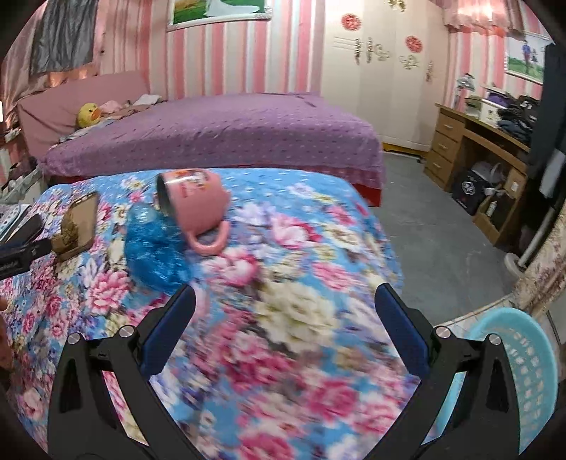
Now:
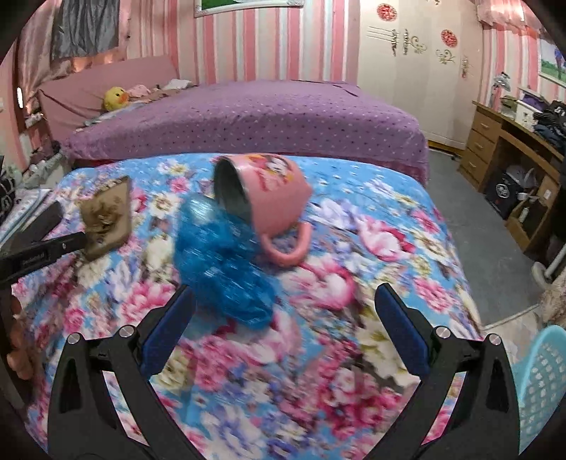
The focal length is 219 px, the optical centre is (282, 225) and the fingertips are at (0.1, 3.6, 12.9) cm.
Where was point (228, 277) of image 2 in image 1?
[158, 260]
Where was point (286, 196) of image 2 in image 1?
[204, 201]
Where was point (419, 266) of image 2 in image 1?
[323, 252]
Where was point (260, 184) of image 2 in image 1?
[182, 193]
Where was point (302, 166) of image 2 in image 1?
[235, 176]
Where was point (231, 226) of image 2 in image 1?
[162, 224]
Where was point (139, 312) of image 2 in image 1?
[101, 293]
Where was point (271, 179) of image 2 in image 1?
[191, 189]
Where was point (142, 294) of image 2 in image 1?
[104, 281]
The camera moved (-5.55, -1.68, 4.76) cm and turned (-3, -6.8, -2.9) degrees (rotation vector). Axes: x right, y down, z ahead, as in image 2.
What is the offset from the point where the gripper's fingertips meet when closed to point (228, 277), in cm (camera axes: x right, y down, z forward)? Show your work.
Same point in image 1: (158, 260)
Lens distortion: too large to triangulate
Estimated depth ≈ 13.2 cm
Right of the camera ≈ -3.4 cm
Down from the camera ≈ 3.3 cm
Offset = (right, down, depth) − fingertips = (-3.4, 3.3, 13.2) − (0.1, 3.6, 12.9) = (-3.5, -0.3, 0.3) cm
Between the fingers? maybe
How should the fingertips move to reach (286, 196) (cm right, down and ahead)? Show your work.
Same point in image 1: (204, 201)
Lens distortion: too large to triangulate
Estimated depth ≈ 16.8 cm
Right of the camera = (x − centre x) × depth / focal length = (286 − 282) × 16.8 / 219 = 0.3 cm
Down from the camera = (y − centre y) × depth / focal length = (196 − 225) × 16.8 / 219 = -2.2 cm
Offset = (right, down, depth) − fingertips = (0.3, -2.2, 16.8) − (0.1, 3.6, 12.9) = (0.2, -5.8, 3.9) cm
Between the fingers? no
